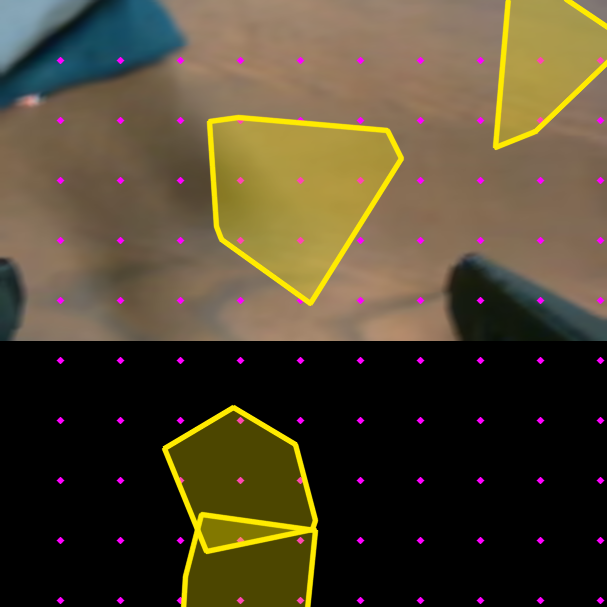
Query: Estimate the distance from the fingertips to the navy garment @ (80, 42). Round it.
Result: 32 cm
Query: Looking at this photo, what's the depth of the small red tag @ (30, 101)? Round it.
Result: 38 cm
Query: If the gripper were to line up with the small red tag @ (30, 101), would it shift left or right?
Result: left
